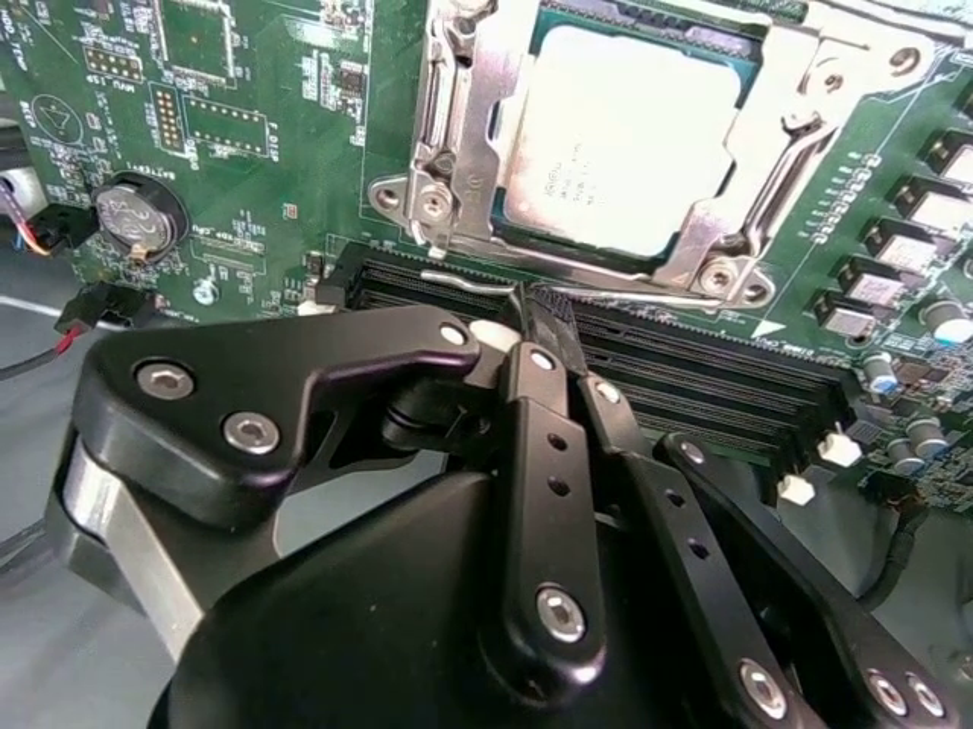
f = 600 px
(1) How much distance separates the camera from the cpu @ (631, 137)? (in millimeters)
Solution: Roughly 121mm.
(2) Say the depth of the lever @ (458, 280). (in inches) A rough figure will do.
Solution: It's roughly 6in from the lens.
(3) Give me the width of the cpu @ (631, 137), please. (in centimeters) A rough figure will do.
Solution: Somewhere near 4cm.
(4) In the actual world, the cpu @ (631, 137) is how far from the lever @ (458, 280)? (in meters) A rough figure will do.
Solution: My estimate is 0.06m.
